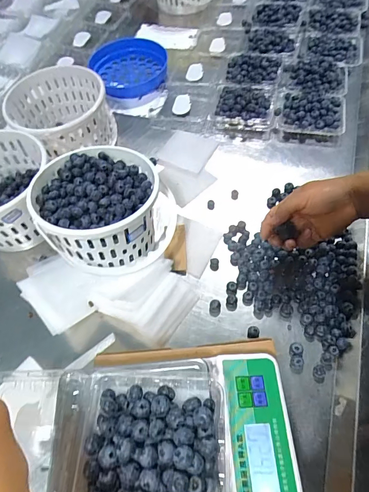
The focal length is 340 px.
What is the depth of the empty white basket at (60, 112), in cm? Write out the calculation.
Endpoints: (2, 114), (113, 114)
Actual size ≈ 21.2 cm
Size in the image = 113 - 2 = 111 px
Depth = focal length × actual size / size in the image = 340 × 21.2 / 111 = 64.9 cm
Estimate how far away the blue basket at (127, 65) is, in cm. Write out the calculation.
Endpoints: (87, 65), (167, 65)
Actual size ≈ 18.6 cm
Size in the image = 167 - 87 = 80 px
Depth = focal length × actual size / size in the image = 340 × 18.6 / 80 = 79.1 cm
